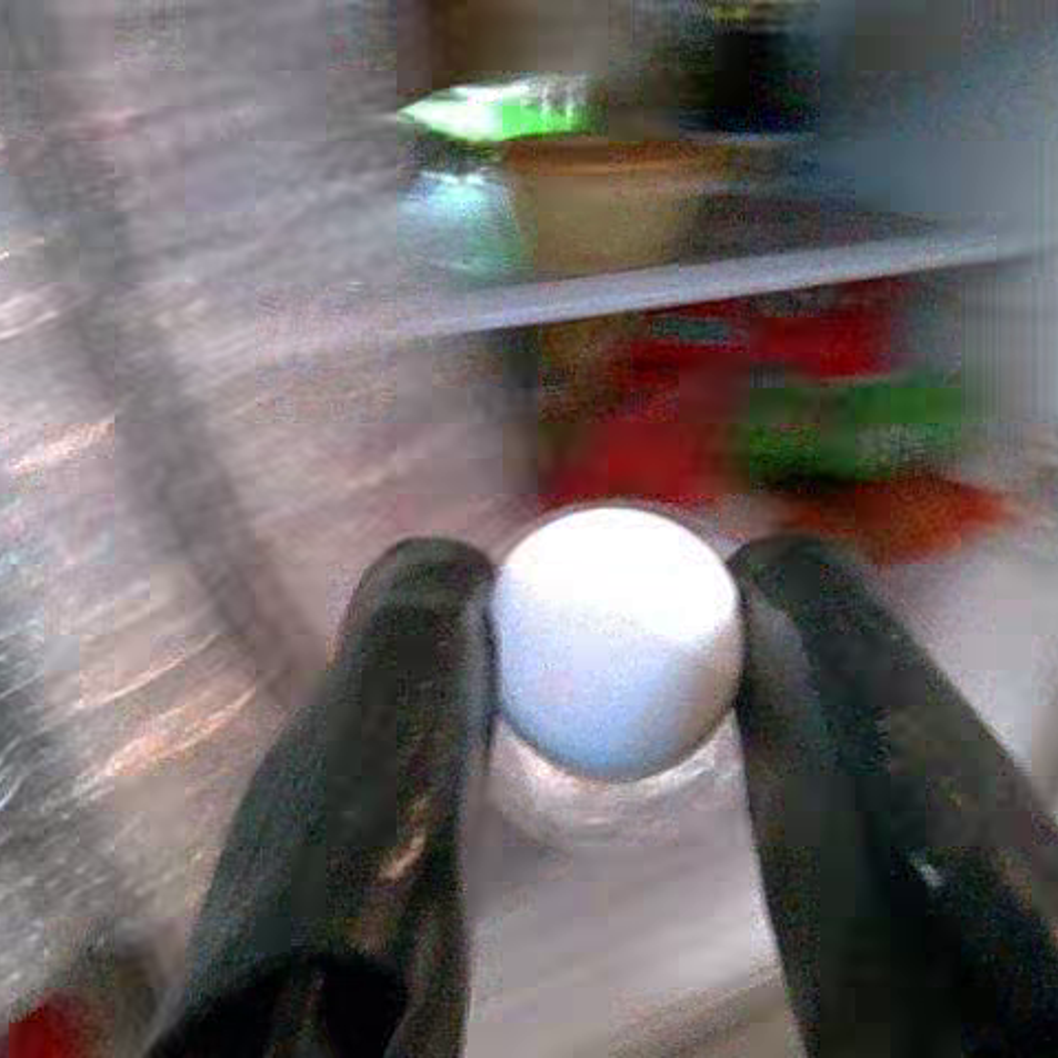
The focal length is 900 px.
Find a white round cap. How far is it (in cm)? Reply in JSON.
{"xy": [618, 627], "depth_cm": 8.9}
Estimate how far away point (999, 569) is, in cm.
56.6
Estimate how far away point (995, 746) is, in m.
0.066
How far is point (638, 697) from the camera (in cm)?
8.8
